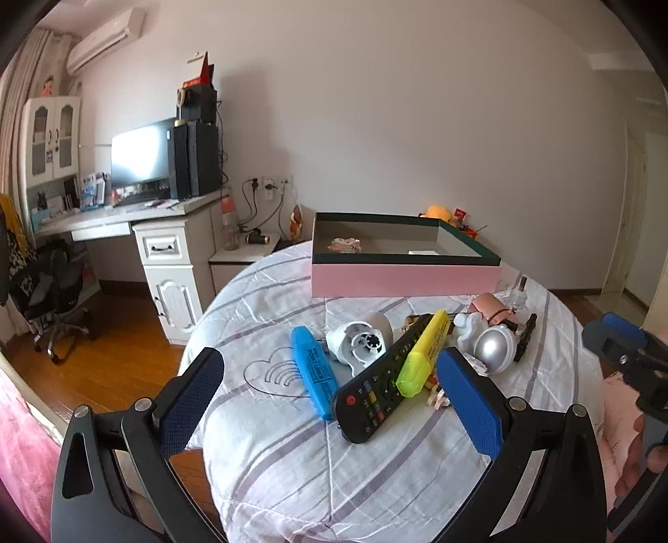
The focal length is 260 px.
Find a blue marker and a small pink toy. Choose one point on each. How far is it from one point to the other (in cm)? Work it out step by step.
Blue marker: at (313, 371), depth: about 19.6 cm
Small pink toy: at (344, 244), depth: about 42.4 cm
Gap across the image: about 13.2 cm
Depth gap = 42.4 - 19.6 = 22.8 cm
Straight-line distance = sqrt(gap across the image^2 + depth gap^2) = sqrt(13.2^2 + 22.8^2) = 26.3 cm
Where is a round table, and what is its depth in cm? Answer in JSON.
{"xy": [375, 472], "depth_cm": 12.5}
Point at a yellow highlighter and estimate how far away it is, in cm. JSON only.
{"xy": [424, 353], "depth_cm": 18.3}
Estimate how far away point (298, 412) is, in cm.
17.0
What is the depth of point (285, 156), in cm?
128.9
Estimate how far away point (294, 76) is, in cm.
110.0
